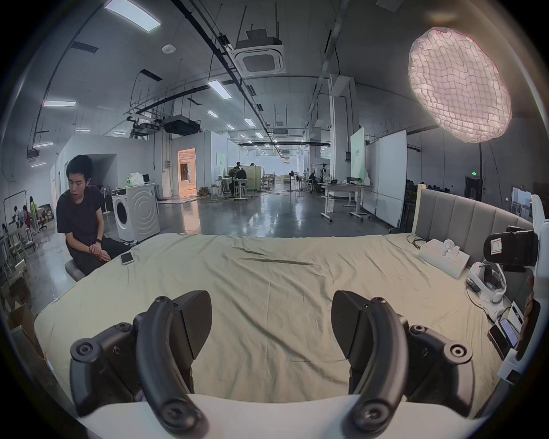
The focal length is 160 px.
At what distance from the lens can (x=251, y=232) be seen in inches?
103.76

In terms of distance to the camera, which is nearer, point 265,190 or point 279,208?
point 279,208

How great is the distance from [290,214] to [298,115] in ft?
19.190

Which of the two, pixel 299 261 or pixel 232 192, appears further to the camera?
pixel 232 192

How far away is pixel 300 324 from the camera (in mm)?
374

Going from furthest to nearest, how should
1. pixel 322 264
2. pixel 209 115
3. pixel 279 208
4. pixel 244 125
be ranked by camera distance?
pixel 244 125 → pixel 209 115 → pixel 279 208 → pixel 322 264

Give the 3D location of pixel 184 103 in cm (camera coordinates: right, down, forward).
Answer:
(-390.7, -505.7, 509.7)

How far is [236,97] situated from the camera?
5377mm

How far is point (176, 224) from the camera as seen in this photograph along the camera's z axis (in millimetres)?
3070

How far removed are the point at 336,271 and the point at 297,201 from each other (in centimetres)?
454.7

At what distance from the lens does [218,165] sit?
22.841 feet

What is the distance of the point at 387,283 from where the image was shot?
1.638 ft

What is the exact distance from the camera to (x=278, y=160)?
6943 mm

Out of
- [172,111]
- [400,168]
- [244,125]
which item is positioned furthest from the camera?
[244,125]

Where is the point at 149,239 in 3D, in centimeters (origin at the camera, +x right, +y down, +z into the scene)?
(-87.5, 13.8, 92.0)

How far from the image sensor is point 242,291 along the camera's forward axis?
508mm

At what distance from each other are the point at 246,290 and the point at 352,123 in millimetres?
6718

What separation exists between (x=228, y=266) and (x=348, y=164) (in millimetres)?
6009

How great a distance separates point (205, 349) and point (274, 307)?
0.763ft

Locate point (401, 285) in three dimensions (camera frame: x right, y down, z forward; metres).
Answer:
(0.490, 0.251, 0.468)

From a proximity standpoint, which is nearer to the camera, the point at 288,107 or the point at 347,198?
the point at 347,198

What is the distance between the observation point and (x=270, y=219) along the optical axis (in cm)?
336.8

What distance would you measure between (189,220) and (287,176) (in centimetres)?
463.8
